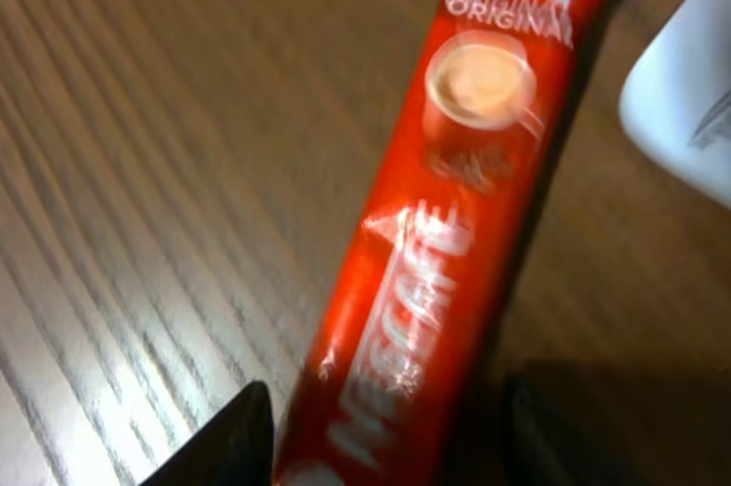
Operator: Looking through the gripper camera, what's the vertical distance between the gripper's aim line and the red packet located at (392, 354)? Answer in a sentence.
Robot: For the arm to point straight at the red packet, its up/down shift in the gripper's own frame is 1.7 cm up.
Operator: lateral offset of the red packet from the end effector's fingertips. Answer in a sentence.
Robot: I need to move sideways to line up with the red packet, and the move is 0.3 cm to the right.
